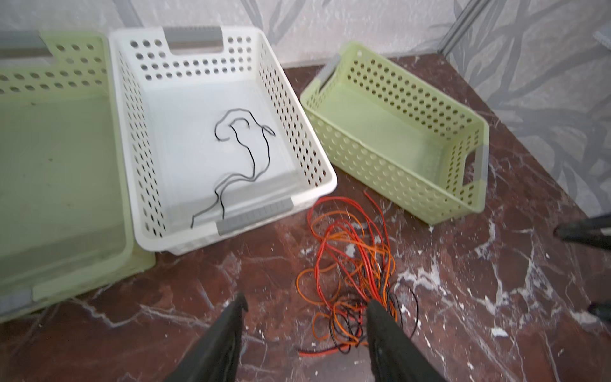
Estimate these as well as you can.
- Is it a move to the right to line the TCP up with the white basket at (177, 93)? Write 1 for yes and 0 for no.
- 0
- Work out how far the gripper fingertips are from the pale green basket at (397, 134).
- 42.6 cm.
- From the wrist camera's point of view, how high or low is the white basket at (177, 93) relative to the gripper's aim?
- Up 6.3 cm.
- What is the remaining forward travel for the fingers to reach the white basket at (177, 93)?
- 32.9 cm.
